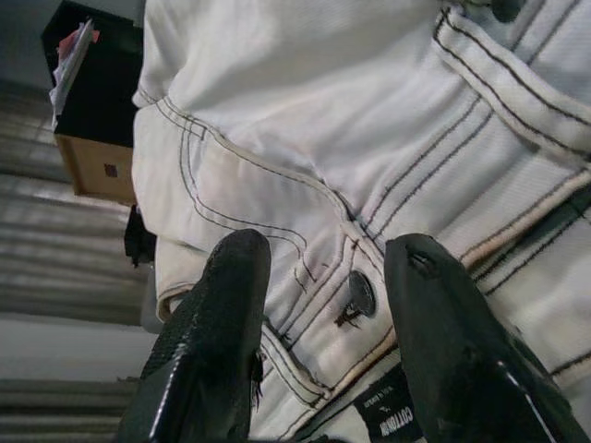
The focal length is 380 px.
The metal button seen at (361, 293) appears at a camera distance of 142 millimeters.
The range from the camera to the surface at (545, 362) is 99 millimeters.
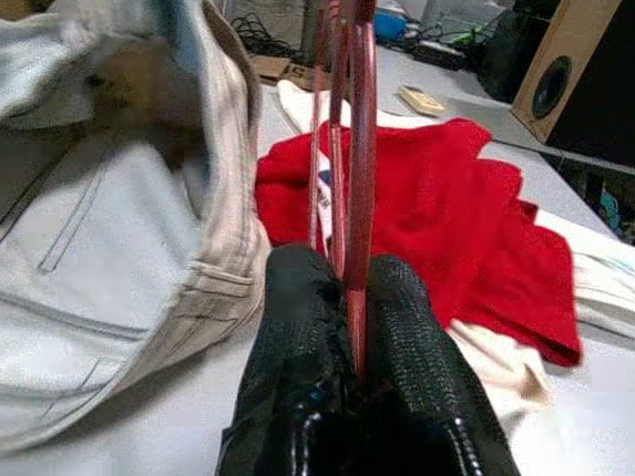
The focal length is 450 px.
The surface at (293, 171) appears at a camera distance of 395 millimeters.
The range from the camera to the surface at (460, 50) is 1183 millimeters.
